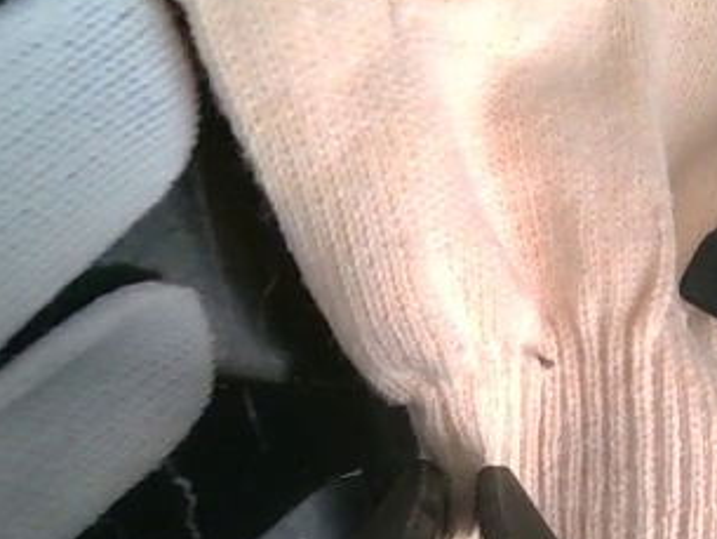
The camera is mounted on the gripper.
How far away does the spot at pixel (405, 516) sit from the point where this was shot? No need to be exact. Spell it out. eleven centimetres
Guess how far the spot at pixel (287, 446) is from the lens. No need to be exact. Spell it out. fifteen centimetres
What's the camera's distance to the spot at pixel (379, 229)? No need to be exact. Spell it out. thirteen centimetres
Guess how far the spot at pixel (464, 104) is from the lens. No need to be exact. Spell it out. fourteen centimetres
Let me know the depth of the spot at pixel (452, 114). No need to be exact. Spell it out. fourteen centimetres
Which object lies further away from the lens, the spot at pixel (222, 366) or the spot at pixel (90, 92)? the spot at pixel (222, 366)
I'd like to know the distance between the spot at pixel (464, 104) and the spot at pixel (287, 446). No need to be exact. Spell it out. six centimetres
